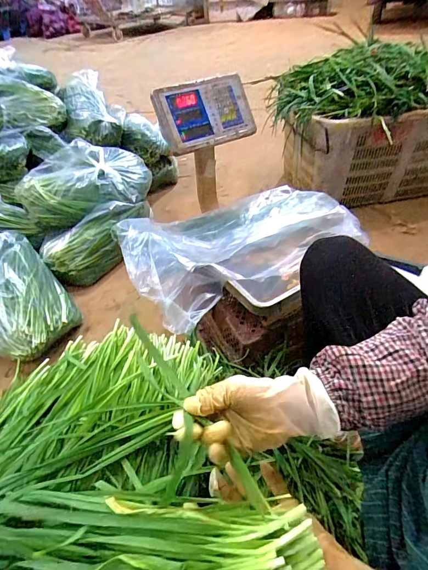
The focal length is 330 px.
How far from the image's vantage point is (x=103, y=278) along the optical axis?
1184 mm

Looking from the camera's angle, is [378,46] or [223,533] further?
[378,46]

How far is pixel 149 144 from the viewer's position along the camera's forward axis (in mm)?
1508

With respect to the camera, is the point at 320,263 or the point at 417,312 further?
the point at 320,263

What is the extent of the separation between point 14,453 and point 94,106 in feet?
4.532

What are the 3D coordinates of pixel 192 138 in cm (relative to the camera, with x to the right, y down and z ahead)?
(-5.3, -36.4, 83.1)

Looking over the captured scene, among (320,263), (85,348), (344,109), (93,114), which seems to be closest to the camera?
(320,263)

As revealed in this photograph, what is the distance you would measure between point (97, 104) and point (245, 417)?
4.944 ft

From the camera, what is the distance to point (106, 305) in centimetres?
110.5

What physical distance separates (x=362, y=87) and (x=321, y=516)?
1181 mm

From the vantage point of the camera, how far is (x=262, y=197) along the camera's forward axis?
2.830 ft

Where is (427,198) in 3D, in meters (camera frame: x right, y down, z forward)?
(0.865, -0.350, 1.352)

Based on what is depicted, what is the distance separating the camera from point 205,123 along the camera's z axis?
33.10 inches

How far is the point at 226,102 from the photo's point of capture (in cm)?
86.1

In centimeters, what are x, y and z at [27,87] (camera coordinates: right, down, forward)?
(-73.3, -77.6, 131.5)

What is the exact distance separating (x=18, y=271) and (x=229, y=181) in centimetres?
112.4

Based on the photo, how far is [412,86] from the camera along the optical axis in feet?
3.520

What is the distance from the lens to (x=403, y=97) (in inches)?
41.44

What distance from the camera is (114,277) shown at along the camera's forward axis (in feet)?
3.863

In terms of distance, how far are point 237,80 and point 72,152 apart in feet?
2.329

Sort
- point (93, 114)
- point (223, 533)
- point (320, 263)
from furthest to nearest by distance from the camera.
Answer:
point (93, 114) → point (320, 263) → point (223, 533)

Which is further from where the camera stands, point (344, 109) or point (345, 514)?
point (344, 109)

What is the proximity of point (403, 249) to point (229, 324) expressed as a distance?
2.718 feet
